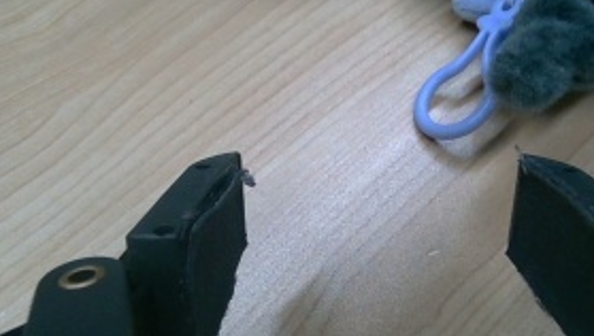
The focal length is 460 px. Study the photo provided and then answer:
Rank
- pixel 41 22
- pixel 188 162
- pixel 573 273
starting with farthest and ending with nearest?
pixel 41 22, pixel 188 162, pixel 573 273

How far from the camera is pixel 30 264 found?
144 mm

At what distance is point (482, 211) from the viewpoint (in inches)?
5.02

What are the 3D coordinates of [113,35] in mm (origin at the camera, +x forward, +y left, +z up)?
(193, 74, 54)

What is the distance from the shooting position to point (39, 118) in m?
0.176

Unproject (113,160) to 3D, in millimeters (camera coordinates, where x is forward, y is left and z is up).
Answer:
(159, 61, 3)

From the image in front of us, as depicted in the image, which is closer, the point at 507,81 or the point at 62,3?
the point at 507,81

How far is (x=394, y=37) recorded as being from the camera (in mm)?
166

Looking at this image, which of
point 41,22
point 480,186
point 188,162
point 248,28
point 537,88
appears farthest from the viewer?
point 41,22

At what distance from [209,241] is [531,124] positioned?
0.109 metres

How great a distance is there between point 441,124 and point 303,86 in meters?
0.050

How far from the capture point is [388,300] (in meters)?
0.120

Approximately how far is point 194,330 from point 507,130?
11.1cm

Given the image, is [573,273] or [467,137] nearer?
[573,273]

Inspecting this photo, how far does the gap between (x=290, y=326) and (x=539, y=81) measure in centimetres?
8.6

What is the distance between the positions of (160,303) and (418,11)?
143 mm

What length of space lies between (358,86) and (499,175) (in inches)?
2.18

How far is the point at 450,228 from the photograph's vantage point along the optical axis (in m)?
0.127

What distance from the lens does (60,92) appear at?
0.594 ft

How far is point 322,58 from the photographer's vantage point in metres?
0.167

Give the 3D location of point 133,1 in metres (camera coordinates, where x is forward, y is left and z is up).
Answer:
(0.203, 0.070, 0.072)

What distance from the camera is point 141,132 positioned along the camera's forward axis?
0.164 metres

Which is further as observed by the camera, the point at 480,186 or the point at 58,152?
the point at 58,152
